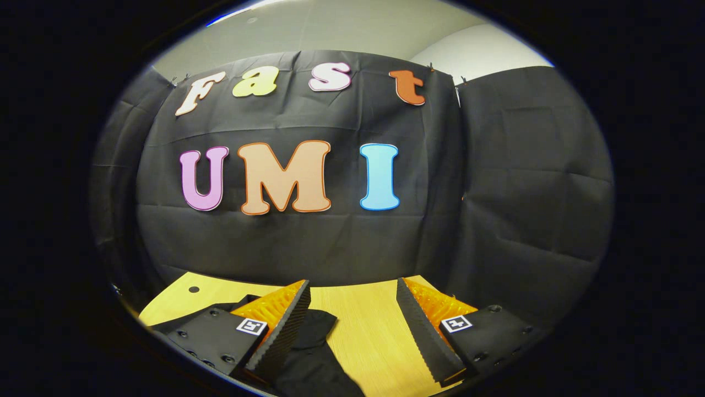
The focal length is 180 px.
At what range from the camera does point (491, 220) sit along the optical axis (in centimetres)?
63.8

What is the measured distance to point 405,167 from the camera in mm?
702

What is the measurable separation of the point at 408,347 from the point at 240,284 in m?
0.666

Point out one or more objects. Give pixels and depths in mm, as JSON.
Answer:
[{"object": "table", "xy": [369, 319], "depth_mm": 457}, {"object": "black garment", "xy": [314, 342], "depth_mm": 328}, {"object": "black cloth wall", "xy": [495, 193], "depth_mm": 606}]

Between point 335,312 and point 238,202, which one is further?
point 238,202

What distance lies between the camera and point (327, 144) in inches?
24.74

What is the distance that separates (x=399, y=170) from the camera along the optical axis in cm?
69.8

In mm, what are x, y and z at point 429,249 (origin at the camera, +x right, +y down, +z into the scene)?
(374, 175, 767)

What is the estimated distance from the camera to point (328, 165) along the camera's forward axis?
0.645 m

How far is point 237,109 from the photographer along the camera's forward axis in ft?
1.743

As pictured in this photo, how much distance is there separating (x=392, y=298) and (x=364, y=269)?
18.7 centimetres

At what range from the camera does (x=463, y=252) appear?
0.777 metres

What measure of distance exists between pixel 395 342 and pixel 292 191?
64.6cm

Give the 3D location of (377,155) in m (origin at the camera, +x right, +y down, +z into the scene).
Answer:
(0.113, -0.270, 0.672)

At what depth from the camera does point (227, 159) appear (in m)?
0.564

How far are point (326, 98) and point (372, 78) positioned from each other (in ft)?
0.875

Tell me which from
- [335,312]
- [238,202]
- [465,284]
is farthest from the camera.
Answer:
[465,284]

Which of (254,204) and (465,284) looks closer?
(254,204)
